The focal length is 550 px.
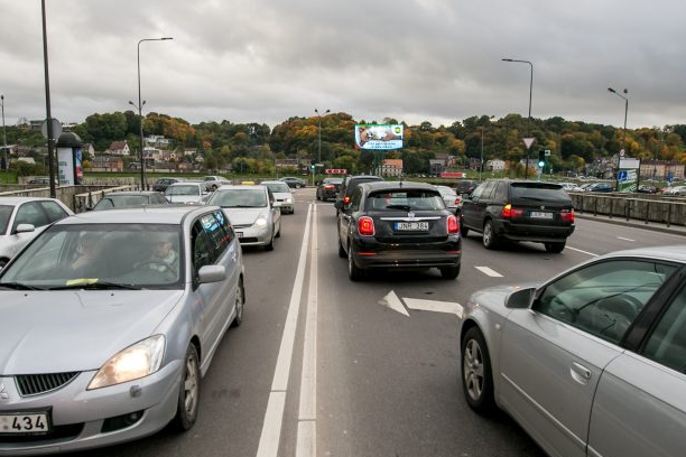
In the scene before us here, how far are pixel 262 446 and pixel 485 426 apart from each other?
5.27ft

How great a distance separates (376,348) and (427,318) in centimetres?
153

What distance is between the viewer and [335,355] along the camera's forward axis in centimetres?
546

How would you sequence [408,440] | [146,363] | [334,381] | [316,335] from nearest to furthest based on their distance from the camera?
[146,363]
[408,440]
[334,381]
[316,335]

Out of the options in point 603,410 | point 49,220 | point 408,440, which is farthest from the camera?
point 49,220

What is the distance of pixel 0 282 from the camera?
4.03m

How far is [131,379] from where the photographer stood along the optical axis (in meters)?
3.02

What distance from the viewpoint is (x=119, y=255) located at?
435 centimetres

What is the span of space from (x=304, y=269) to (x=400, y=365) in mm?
5753

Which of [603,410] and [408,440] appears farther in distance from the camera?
[408,440]

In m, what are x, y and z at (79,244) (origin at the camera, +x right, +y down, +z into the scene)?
(-2.26, 0.14, 4.46)

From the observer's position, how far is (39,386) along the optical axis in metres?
2.80

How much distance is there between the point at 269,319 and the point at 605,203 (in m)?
26.2

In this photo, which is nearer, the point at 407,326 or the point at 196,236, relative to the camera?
the point at 196,236

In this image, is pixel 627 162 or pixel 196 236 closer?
pixel 196 236

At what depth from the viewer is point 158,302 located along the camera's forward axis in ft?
12.1

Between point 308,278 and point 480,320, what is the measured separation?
591cm

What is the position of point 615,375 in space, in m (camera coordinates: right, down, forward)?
(1.17, 0.65, 2.52)

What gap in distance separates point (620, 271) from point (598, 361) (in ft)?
2.23

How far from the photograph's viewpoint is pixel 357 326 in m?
6.62

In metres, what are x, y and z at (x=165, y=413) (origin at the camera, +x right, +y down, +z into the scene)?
(-1.09, 1.14, 3.21)

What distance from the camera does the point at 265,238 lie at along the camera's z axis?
13232 mm

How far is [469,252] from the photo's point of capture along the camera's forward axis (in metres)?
13.5
